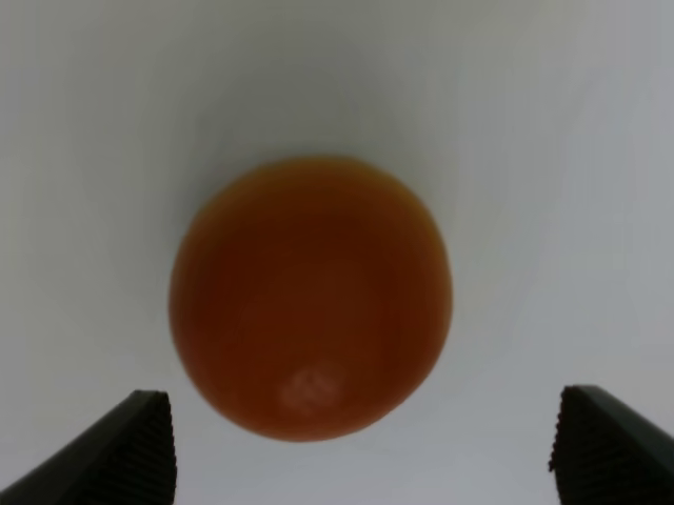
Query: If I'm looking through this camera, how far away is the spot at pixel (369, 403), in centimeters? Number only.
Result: 13.7
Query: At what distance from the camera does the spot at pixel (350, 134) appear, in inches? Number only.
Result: 6.0
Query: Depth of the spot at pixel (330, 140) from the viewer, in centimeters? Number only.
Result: 15.4
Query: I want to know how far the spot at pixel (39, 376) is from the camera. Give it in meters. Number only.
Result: 0.179
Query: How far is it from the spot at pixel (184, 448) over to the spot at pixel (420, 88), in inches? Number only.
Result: 4.8
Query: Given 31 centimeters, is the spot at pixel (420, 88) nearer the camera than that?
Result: Yes
